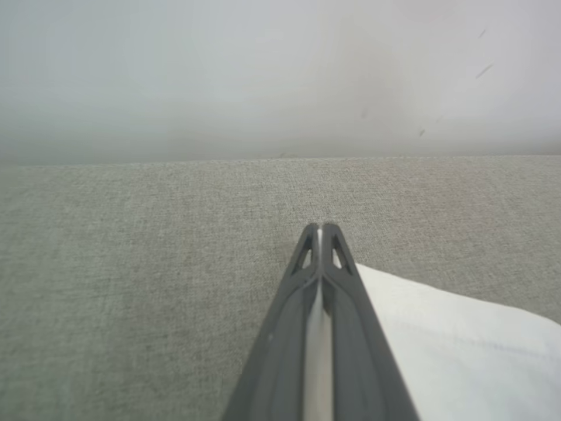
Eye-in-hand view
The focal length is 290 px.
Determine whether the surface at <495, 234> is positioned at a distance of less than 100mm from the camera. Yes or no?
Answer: No.
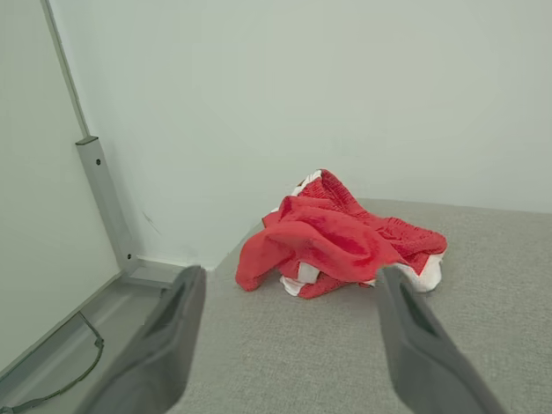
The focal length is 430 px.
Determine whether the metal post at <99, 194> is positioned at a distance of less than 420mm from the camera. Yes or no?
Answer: No.
